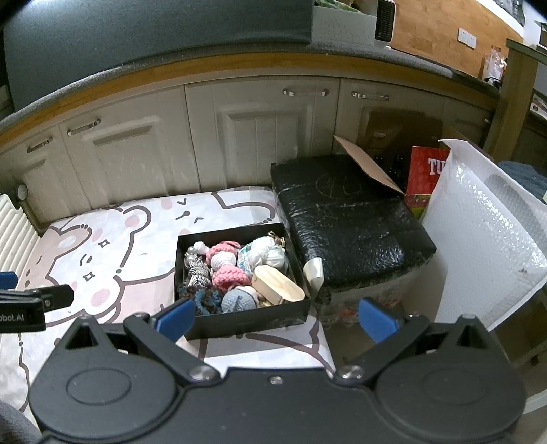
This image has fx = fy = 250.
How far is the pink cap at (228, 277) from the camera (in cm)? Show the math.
Actual size ≈ 5.3 cm
Opposite edges: (212, 282), (245, 272)
Size in the image = √((245 - 212)² + (282 - 272)²) = 34 px
Distance = focal length × actual size / size in the image = 250 × 5.3 / 34 = 39.0 cm
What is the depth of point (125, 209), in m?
0.580
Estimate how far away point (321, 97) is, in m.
0.512
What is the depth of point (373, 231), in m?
0.415
